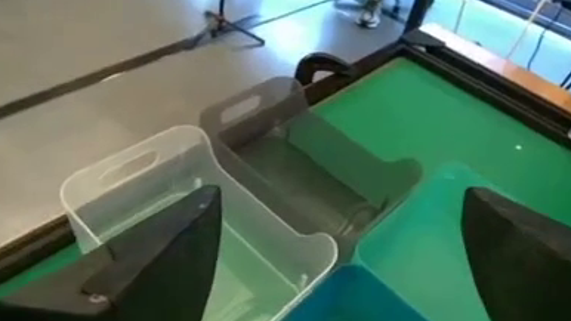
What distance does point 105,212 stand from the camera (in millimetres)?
420

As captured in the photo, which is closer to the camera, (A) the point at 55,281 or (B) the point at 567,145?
(A) the point at 55,281

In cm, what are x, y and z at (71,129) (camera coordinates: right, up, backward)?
(-76.6, 11.3, -172.1)

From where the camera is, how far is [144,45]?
7.118 feet

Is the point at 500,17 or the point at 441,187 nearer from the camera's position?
the point at 441,187

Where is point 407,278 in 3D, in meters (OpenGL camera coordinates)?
(0.116, -0.111, -0.459)

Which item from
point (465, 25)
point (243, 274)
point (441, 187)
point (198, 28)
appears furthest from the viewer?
point (465, 25)

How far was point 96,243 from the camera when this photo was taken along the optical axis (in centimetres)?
35.8

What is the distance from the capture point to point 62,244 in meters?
0.417

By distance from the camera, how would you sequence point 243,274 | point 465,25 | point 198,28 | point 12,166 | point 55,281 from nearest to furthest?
point 55,281 < point 243,274 < point 12,166 < point 198,28 < point 465,25

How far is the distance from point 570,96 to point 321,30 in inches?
75.00

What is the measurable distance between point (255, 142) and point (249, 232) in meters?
0.140

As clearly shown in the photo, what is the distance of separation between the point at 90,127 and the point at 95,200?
145.3cm

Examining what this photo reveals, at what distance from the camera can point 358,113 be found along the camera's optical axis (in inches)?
25.35

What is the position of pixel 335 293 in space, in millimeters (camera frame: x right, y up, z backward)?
(41, -108, -398)

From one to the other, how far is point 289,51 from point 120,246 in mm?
2322

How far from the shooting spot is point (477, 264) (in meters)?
0.103

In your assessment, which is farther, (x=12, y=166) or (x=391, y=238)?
(x=12, y=166)

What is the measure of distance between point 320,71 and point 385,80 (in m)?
0.105

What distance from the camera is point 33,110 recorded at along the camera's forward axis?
1766 mm

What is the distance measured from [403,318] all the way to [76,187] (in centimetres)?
27.7

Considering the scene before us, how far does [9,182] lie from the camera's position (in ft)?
4.984

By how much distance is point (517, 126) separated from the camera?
2.223ft
